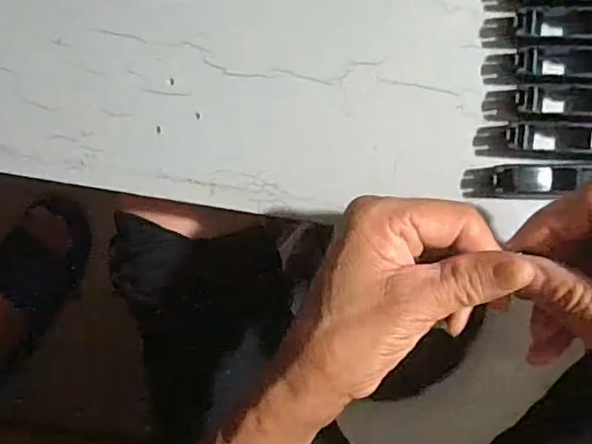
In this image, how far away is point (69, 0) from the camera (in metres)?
0.312

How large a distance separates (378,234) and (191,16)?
163 mm

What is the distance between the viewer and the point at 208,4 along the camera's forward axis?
309mm

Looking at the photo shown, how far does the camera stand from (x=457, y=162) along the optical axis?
0.305m

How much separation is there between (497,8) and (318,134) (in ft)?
0.364

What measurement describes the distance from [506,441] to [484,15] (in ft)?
1.121

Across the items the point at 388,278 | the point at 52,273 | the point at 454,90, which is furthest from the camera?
the point at 52,273

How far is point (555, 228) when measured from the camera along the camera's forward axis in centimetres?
23.1

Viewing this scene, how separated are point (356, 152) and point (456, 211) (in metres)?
0.078

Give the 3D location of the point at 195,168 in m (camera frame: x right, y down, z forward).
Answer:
(-0.055, -0.029, 0.311)

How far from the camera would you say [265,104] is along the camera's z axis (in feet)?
1.015

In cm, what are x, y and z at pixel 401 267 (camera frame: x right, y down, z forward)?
(4.4, 1.9, 24.2)

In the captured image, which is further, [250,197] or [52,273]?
[52,273]

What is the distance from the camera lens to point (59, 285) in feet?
2.873

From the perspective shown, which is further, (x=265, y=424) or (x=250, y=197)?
(x=250, y=197)

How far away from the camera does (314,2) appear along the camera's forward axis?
309mm

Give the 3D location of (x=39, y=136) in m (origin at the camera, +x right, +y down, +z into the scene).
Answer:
(-0.142, -0.047, 0.313)

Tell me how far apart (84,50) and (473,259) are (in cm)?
23.3

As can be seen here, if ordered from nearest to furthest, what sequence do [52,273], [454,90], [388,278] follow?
[388,278]
[454,90]
[52,273]

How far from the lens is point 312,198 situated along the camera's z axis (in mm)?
309

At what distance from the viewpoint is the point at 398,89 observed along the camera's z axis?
12.05 inches

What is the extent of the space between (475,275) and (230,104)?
158 mm

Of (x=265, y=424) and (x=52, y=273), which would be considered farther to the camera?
(x=52, y=273)
